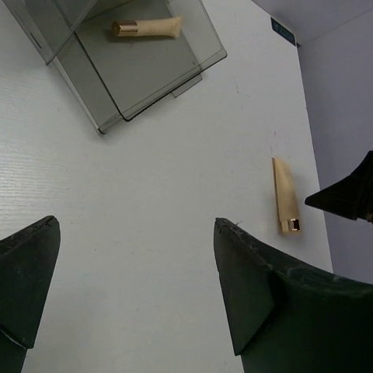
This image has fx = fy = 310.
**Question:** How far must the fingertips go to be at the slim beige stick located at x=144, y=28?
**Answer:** 32.9 centimeters

